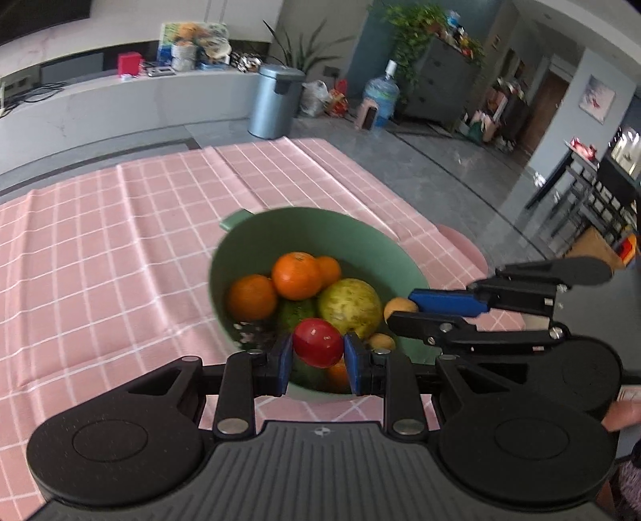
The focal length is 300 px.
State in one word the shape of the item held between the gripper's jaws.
Round

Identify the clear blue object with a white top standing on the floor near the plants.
It looks like a large plastic water bottle.

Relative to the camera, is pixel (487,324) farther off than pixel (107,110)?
no

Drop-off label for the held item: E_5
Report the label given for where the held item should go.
E_5

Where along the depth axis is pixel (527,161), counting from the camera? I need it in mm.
3798 millimetres

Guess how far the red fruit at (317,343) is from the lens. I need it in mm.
138 millimetres

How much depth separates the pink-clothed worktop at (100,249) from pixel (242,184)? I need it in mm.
151 millimetres

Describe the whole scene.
A black gripper is holding a shiny red, round item above a green bowl of mixed fruit on a table with a pink checked cloth. Behind it is a room with a grey tiled floor, a bin, some plants and a dark table with chairs.

